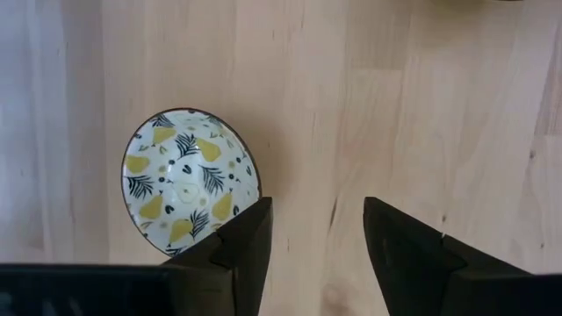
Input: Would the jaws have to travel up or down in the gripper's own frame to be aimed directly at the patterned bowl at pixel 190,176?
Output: down
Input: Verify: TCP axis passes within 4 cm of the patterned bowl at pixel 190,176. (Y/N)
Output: N
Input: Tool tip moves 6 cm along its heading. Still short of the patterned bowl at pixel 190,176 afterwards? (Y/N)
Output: Y
